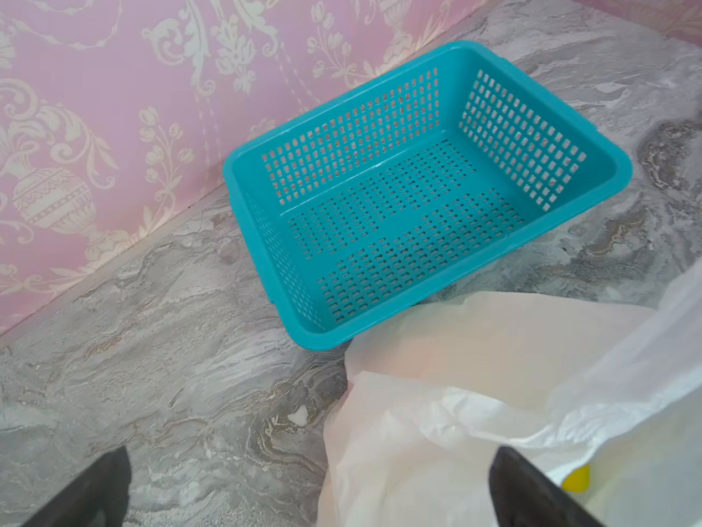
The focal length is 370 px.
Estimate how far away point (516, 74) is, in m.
0.440
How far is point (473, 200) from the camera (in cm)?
48.9
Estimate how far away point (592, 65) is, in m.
0.562
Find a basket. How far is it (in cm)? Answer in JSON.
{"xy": [440, 165], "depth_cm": 52.5}
